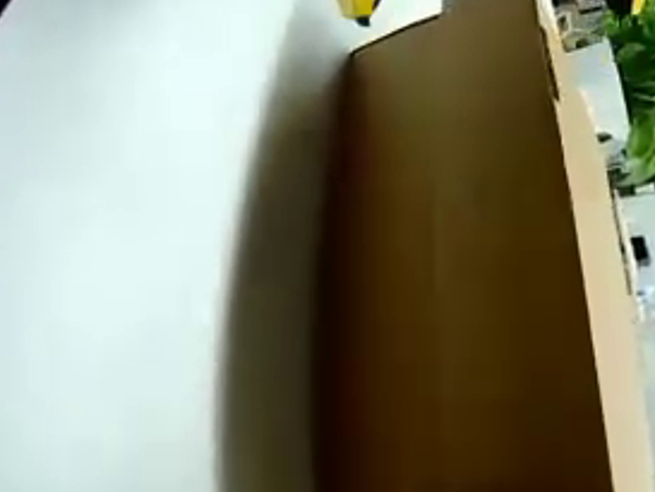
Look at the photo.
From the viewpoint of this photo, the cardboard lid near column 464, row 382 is 12.0 centimeters away.
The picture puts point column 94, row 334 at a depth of 10.9 centimeters.
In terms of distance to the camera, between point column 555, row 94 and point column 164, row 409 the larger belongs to point column 555, row 94.
